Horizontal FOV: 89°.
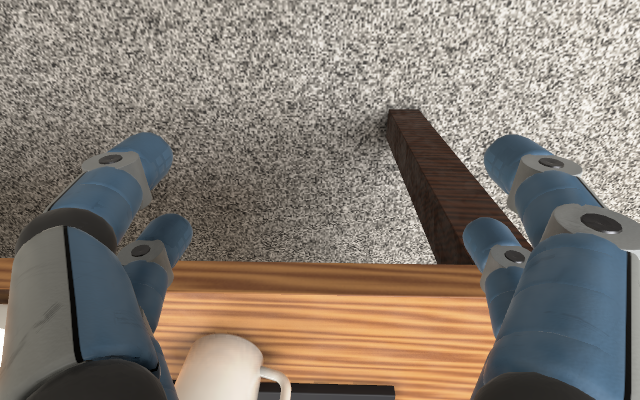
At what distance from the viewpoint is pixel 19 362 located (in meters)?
0.04

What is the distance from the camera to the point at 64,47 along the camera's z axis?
92.1cm

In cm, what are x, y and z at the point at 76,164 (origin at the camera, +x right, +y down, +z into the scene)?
(-82.7, -12.1, 111.0)

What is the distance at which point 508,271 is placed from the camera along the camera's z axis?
112 millimetres

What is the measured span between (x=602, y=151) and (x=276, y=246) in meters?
1.14

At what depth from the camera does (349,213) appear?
3.868ft

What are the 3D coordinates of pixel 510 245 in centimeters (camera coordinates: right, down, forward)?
(7.2, 1.7, 12.3)

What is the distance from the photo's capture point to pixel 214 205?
117.9 cm

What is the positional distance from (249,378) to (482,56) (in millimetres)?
960

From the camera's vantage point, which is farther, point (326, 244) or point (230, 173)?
point (326, 244)

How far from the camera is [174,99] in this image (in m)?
0.99

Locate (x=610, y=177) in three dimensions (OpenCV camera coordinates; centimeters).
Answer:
(95.6, -7.4, 107.5)

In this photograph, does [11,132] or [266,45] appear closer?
[266,45]

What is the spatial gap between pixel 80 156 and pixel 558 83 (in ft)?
4.93

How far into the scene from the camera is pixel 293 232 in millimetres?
1230

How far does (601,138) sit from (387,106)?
2.211 feet

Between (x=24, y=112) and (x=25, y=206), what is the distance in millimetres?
386

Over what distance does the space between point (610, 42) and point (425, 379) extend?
1024mm

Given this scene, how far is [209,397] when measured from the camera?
30.8 cm

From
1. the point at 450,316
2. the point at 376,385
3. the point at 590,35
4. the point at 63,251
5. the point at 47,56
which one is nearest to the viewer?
the point at 63,251

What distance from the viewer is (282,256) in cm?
129.3

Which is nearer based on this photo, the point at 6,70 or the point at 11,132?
the point at 6,70

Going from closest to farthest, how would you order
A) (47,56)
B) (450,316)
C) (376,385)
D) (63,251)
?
(63,251), (450,316), (376,385), (47,56)
